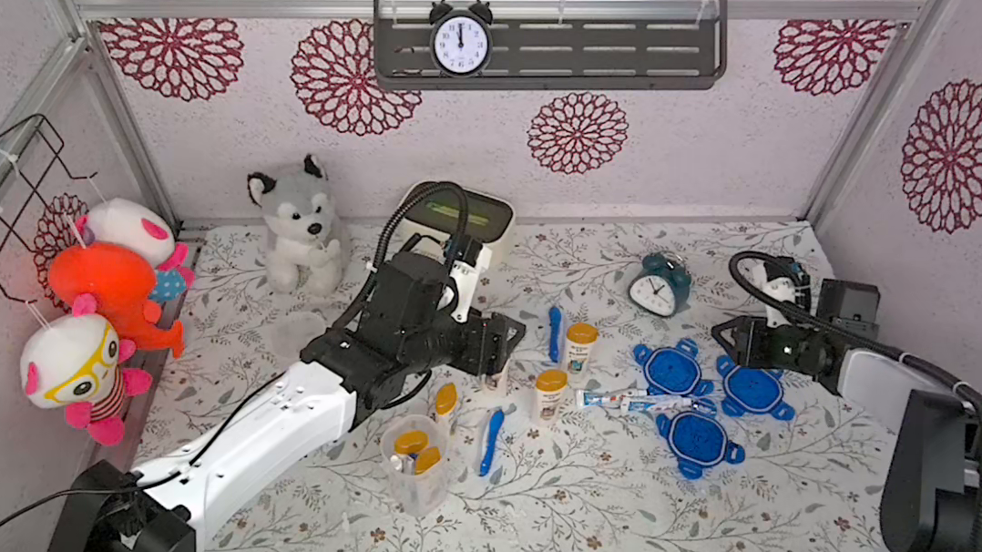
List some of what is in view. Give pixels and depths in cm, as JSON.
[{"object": "white pink plush", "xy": [118, 221], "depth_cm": 95.7}, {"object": "grey husky plush toy", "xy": [305, 241], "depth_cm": 101.7}, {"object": "green teal alarm clock", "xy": [661, 287], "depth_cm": 107.0}, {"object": "white plush with glasses", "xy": [74, 360], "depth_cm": 81.7}, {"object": "orange red plush toy", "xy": [117, 276], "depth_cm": 90.7}]
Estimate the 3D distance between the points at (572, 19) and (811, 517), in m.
0.748
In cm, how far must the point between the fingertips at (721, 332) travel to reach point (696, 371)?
8.7
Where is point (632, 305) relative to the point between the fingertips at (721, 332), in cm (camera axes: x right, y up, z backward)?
-9.5, 3.4, -13.4
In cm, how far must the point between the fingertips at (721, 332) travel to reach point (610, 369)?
17.2
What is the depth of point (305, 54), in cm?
102.8
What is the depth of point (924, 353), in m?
1.007
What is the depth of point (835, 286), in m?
0.795
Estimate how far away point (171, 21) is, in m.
0.979
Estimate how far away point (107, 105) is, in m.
1.047
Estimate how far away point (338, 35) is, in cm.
100.9
